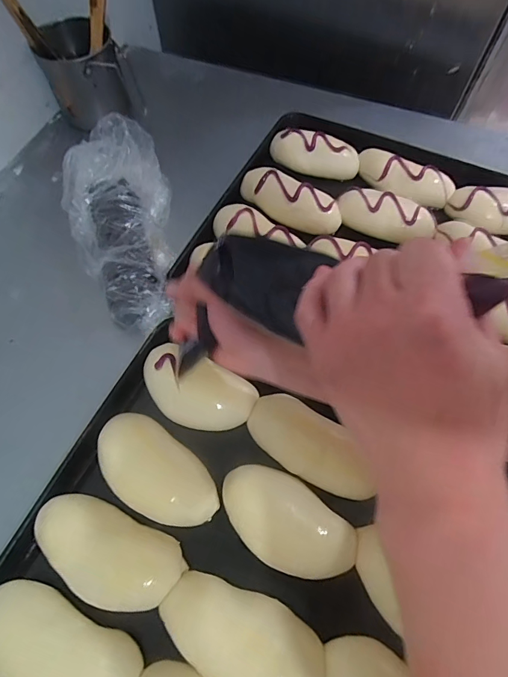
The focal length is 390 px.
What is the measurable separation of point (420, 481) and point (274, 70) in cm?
102.6

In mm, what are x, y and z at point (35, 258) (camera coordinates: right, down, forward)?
(-299, -109, 535)

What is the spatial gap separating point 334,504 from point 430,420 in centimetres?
25.8

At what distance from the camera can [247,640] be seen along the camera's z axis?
33.1 centimetres

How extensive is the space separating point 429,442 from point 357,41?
0.898 meters

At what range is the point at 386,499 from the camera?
180mm

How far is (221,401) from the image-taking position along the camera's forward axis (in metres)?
0.429

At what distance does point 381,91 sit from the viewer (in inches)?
36.43

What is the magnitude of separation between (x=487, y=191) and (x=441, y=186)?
0.061 metres

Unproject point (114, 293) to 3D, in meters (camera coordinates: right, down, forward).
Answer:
(-0.164, -0.053, 0.460)

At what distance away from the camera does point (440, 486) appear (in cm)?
16.6

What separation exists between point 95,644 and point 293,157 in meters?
0.643

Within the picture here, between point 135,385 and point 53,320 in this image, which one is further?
point 53,320

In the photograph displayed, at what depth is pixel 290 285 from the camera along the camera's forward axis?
278 millimetres

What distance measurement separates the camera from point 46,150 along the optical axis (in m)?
0.652

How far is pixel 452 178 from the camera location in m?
0.577

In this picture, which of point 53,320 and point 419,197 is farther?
point 419,197

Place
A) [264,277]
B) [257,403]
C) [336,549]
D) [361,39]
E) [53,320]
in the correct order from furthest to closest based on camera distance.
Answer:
[361,39] > [53,320] > [257,403] > [336,549] > [264,277]

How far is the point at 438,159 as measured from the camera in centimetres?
59.5

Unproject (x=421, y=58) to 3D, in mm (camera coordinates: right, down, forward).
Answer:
(332, -558, 777)

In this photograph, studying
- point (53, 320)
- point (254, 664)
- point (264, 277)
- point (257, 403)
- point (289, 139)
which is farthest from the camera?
point (289, 139)

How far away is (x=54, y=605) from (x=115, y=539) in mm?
72

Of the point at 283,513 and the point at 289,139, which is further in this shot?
the point at 289,139
